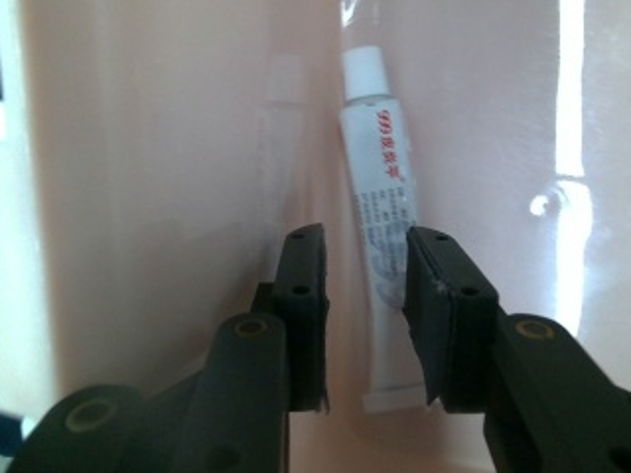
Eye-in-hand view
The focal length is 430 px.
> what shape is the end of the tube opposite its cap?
flat and straight
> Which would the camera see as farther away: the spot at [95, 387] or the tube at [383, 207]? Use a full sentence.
Out of the spot at [95, 387] and the tube at [383, 207], the one further from the camera is the tube at [383, 207].
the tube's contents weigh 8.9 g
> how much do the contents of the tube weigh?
8.9 g
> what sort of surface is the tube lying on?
it's on a smooth, shiny, pale pinkish surface, next to a raised side.
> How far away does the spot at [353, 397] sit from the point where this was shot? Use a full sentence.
The spot at [353, 397] has a depth from the camera of 18 cm.
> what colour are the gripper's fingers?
black
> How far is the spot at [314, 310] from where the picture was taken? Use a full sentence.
Seen from the camera, the spot at [314, 310] lies at a depth of 8 cm.
